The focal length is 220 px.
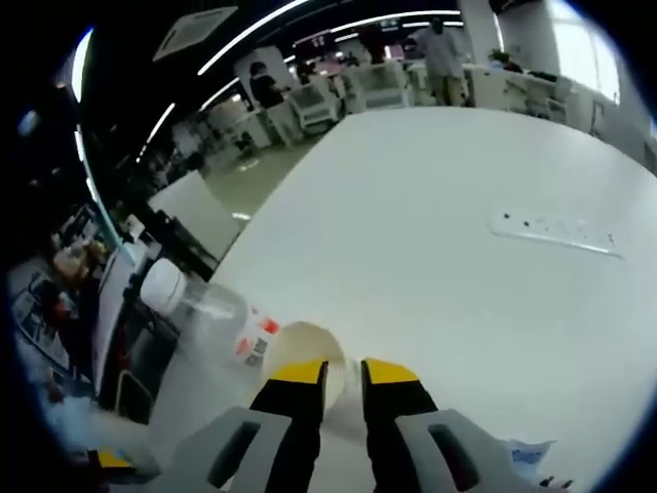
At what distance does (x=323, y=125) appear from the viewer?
2338mm

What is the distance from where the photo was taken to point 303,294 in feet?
0.904

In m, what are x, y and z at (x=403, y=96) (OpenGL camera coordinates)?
(0.623, 1.519, -1.574)

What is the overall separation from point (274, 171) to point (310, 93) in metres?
1.064

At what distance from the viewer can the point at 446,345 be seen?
7.01 inches

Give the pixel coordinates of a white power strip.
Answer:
[555,232]

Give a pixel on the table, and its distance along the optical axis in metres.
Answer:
(431, 226), 0.272 metres

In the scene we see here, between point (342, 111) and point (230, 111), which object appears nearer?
point (342, 111)

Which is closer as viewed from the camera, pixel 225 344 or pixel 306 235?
pixel 225 344

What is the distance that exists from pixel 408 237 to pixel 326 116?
93.59 inches

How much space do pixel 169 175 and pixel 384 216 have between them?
4.945 m

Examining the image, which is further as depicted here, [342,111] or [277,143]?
[277,143]

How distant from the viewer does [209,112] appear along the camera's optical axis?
10.257ft

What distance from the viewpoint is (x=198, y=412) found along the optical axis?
0.667 feet

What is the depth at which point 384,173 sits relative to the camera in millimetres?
386

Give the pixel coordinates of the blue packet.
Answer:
(526, 453)

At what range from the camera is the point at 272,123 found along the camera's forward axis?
290.1cm

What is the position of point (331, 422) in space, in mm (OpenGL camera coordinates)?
(-7, -160, -166)

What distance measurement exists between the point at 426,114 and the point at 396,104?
60.16 inches

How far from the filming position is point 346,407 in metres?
0.173
